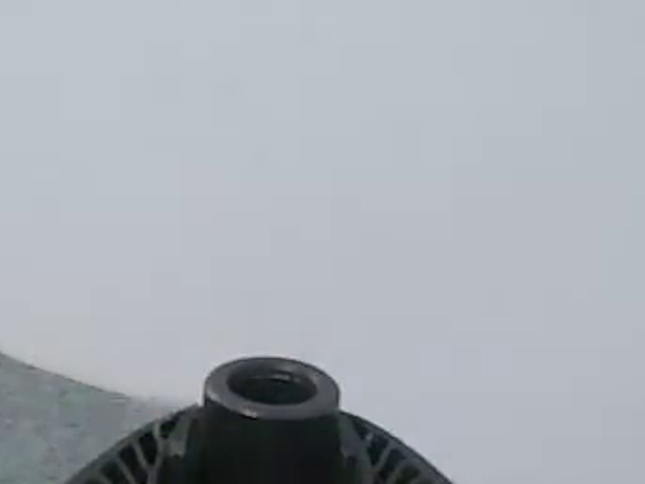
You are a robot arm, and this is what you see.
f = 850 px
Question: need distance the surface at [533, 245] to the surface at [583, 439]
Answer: 10.9 centimetres.

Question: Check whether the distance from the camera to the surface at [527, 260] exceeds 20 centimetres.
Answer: Yep.

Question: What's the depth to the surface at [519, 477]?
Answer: 46.1 centimetres.

